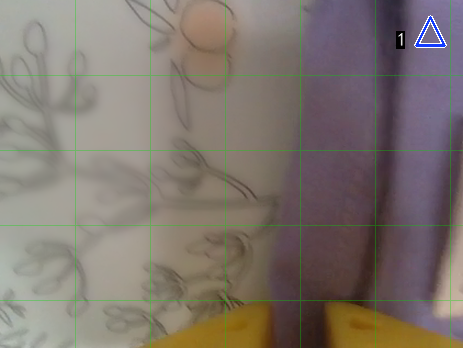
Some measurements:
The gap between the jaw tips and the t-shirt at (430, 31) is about 7 centimeters.
